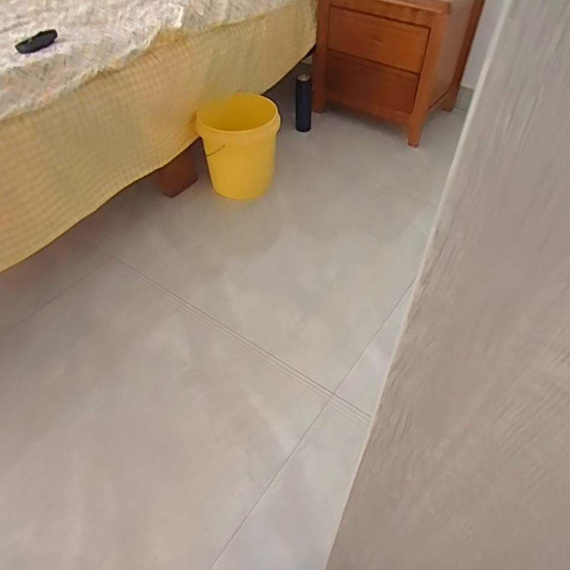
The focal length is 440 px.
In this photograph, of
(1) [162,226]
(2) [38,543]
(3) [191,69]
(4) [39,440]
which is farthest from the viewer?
(1) [162,226]

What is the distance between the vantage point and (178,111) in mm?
1208

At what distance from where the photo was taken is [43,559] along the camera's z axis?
0.774m

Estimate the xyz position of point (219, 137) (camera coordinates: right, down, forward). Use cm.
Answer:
(-18.8, -42.6, 126.4)

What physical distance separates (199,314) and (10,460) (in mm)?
501

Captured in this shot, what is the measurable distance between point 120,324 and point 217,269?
305 millimetres

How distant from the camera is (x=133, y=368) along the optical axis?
103.2cm

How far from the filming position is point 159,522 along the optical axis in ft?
2.711

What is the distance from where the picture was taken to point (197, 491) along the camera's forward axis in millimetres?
864

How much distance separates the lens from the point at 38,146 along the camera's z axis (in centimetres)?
95.3

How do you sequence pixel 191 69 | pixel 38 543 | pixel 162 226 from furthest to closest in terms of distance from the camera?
pixel 162 226 → pixel 191 69 → pixel 38 543

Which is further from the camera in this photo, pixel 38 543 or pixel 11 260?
pixel 11 260

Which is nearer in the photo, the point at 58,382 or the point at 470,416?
the point at 470,416

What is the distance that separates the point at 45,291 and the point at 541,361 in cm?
115.3

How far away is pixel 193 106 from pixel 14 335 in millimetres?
771

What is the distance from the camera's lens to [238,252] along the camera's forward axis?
1272 mm

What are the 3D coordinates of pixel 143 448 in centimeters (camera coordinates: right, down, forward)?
(-29.4, 33.9, 91.1)

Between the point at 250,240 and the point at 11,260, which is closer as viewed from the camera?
the point at 11,260

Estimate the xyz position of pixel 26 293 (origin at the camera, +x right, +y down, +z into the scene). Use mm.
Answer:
(-677, 23, 1150)

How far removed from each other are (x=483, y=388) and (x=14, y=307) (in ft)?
3.645

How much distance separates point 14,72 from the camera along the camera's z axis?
934 millimetres

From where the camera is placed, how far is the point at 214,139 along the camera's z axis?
1278 millimetres

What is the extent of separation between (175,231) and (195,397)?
55.9 centimetres
